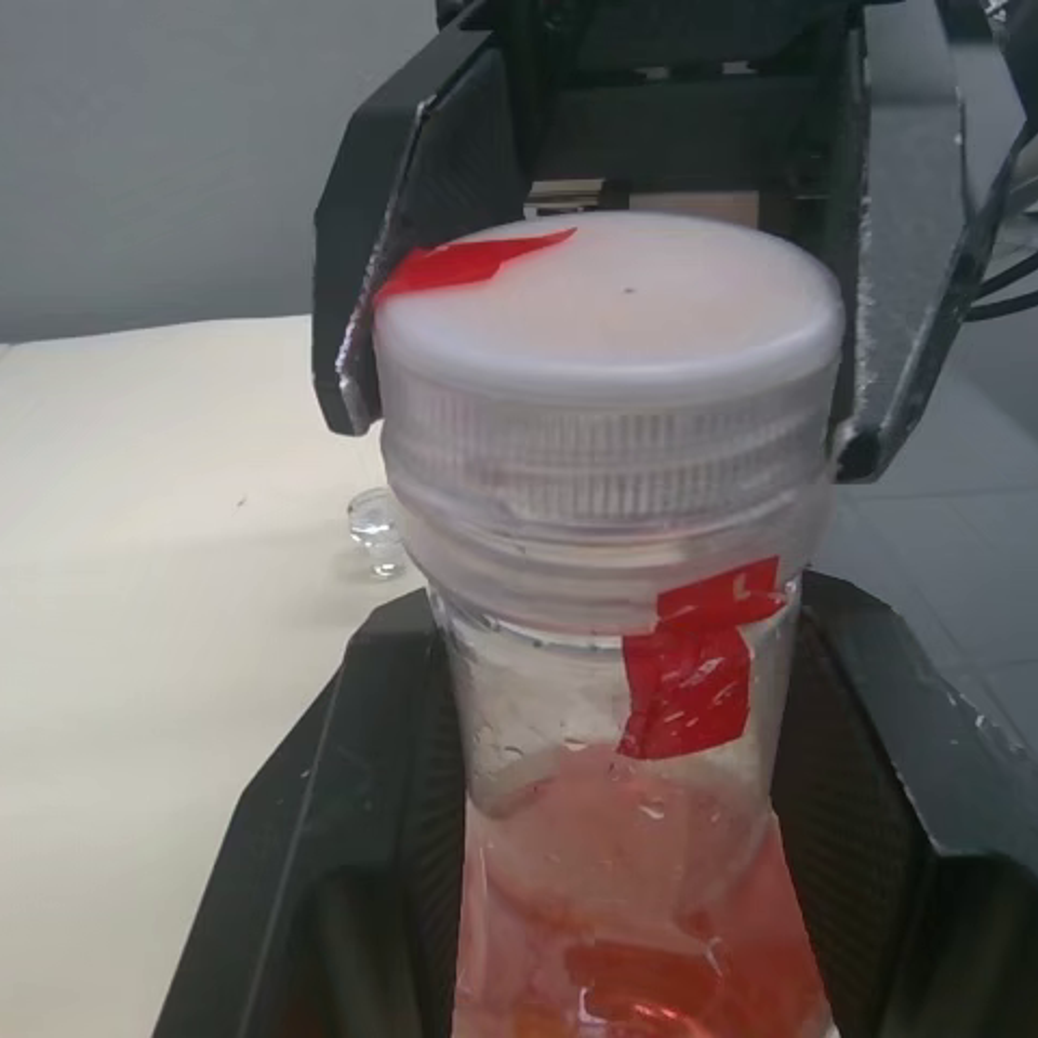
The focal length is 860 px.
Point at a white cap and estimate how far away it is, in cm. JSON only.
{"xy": [619, 394], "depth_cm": 5.4}
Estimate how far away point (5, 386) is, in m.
0.529
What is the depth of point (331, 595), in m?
0.346
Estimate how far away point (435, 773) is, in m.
0.067
